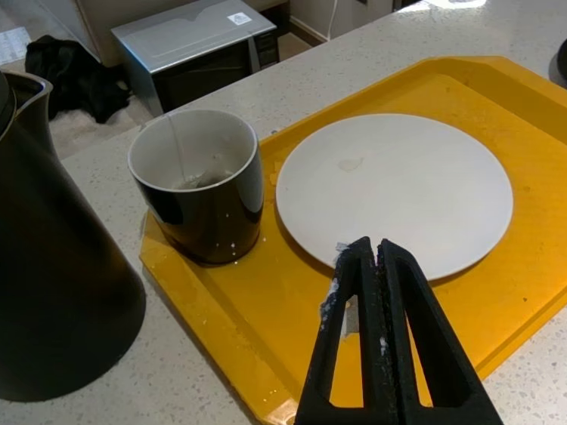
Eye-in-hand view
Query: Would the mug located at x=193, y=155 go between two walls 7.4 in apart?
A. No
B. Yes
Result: B. Yes
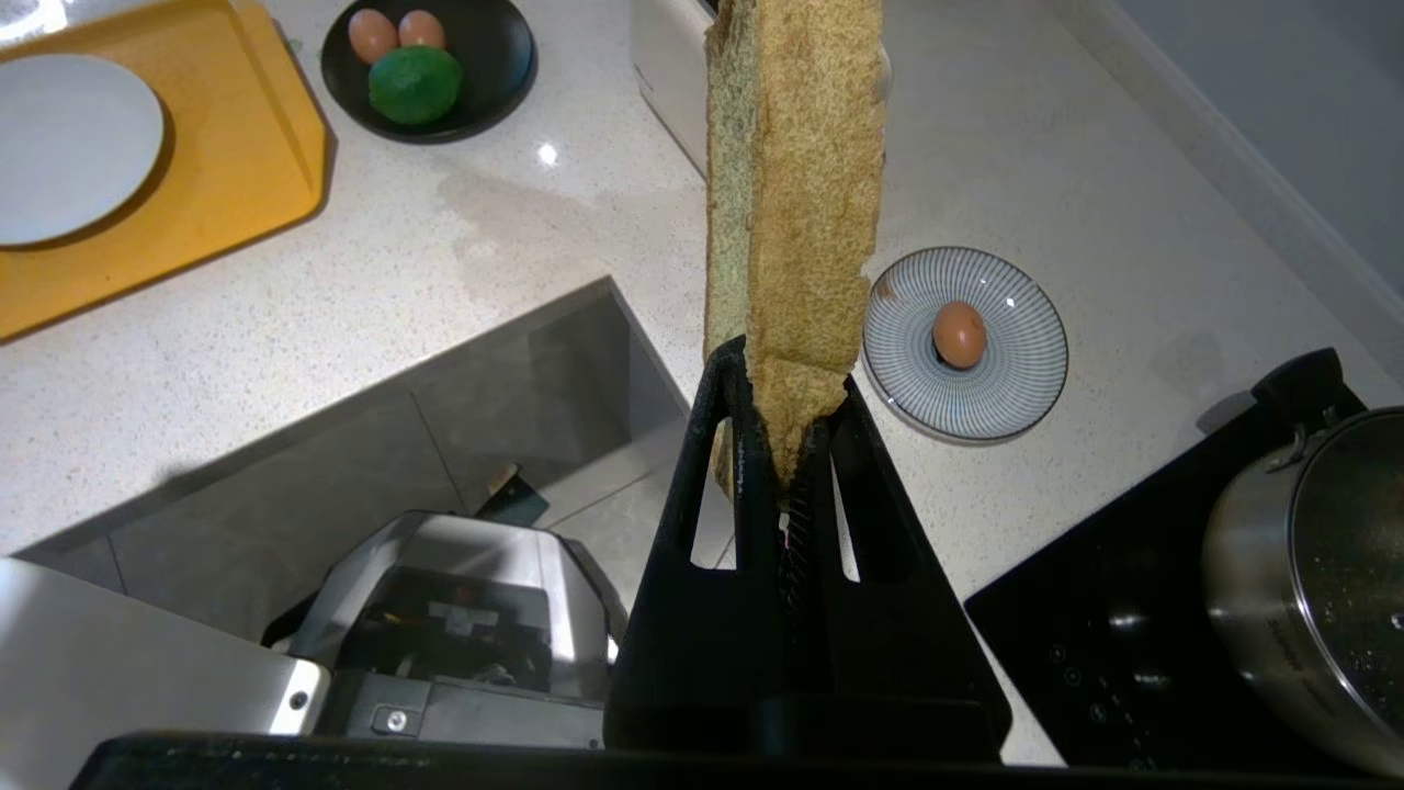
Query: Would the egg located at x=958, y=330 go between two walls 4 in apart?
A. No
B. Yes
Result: B. Yes
